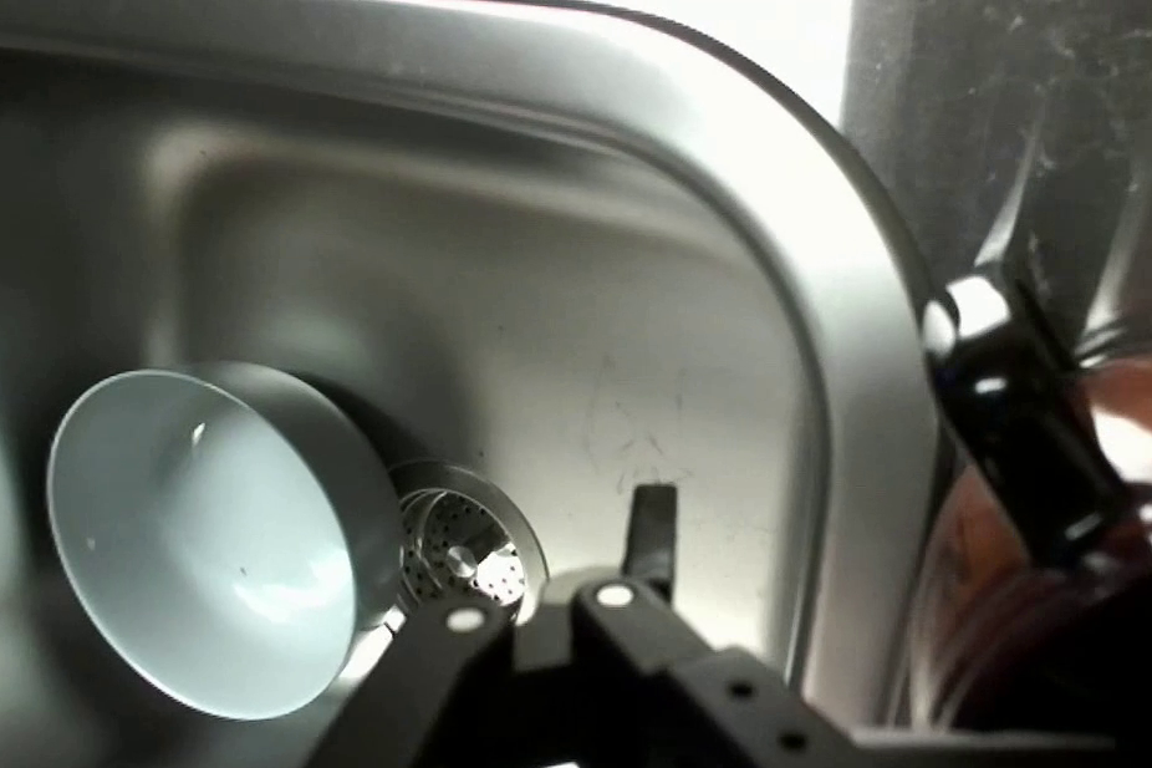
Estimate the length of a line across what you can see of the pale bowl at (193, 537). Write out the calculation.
Physical size ≈ 17.5 cm
Edge pixels: (116, 653), (319, 394)
Apparent size = √((319 − 116)² + (653 − 394)²) = 329 px
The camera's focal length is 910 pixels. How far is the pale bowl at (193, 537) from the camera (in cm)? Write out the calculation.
Distance from the camera = focal length × physical size / apparent size = 910 × 17.5 / 329 = 48.4 cm
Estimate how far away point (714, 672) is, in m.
0.098
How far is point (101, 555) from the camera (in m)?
0.470
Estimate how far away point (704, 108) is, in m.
0.202
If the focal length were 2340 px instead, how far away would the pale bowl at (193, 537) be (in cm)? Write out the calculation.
Distance from the camera = focal length × physical size / apparent size = 2340 × 17.5 / 329 = 124.5 cm
